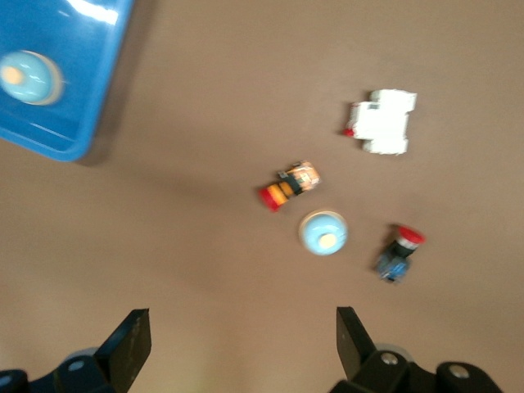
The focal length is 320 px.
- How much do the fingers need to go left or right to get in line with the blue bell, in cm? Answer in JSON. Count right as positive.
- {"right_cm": 9.3}
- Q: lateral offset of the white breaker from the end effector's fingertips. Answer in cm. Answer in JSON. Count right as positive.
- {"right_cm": 15.8}
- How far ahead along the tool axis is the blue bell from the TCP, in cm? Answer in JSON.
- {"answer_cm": 26.2}
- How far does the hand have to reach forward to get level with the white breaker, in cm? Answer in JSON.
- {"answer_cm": 24.1}
